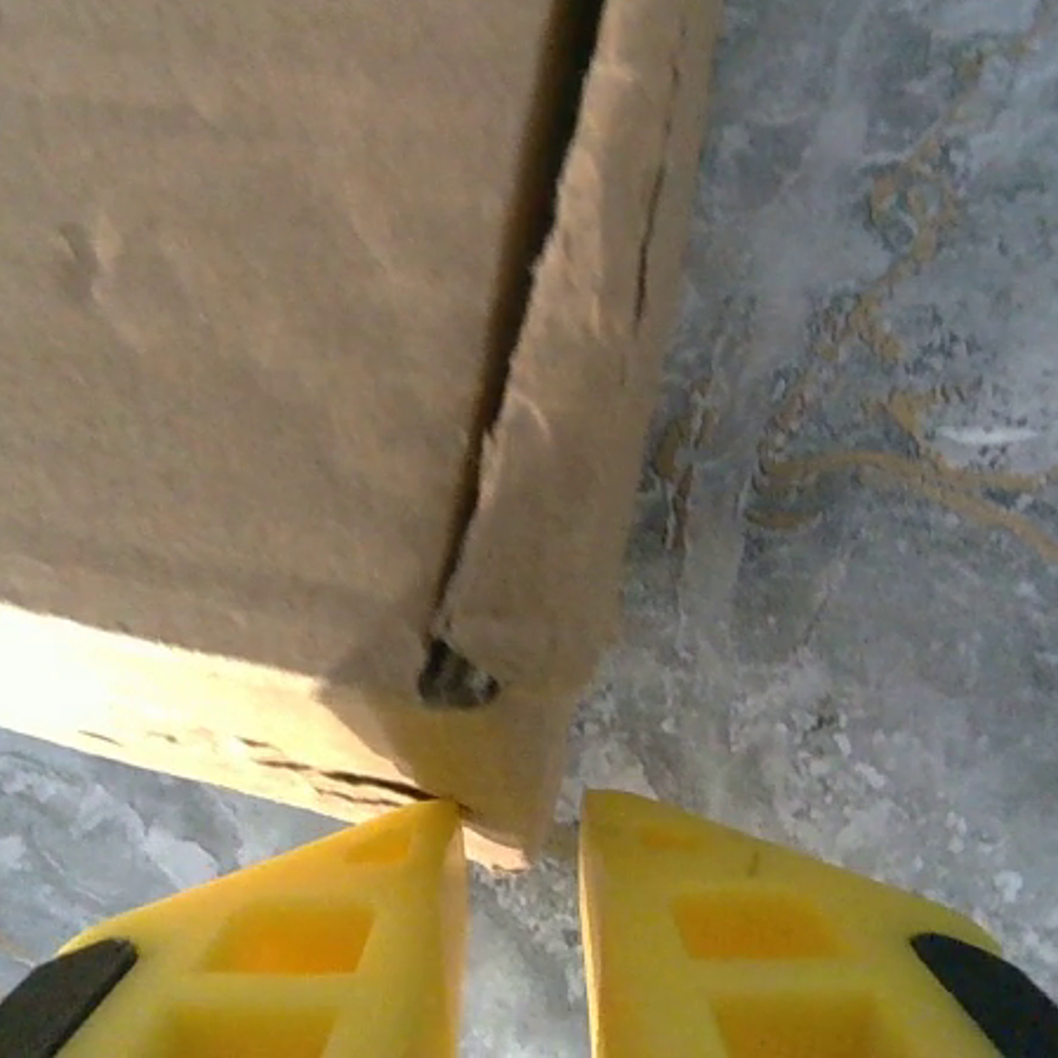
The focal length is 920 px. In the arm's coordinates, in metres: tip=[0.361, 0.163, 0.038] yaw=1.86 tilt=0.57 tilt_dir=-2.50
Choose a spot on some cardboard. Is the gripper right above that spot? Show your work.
Cardboard: at (220, 274)
Spot straight below the gripper: (530, 835)
Gap right in the picture ≈ -0.018 m
Gap up in the picture ≈ 0.051 m
Picture right, in the arm's axes = (cos(yaw), sin(yaw)) = (cos(1.86), sin(1.86)) = (-0.285, 0.958)
Picture up, in the arm's axes = (-sin(yaw), cos(yaw)) = (-0.958, -0.285)
Move = gap right × picture right + gap up × picture up = -0.018 × (-0.285, 0.958) + 0.051 × (-0.958, -0.285) = (-0.044, -0.032) m
New position = tip + move = (0.361, 0.163) + (-0.044, -0.032) = (0.317, 0.131) m
Length of the move = √((-0.044)² + (-0.032)²) = 0.054 m
Lined up (within 0.02 m)? 0.054 ≥ 0.02, so no
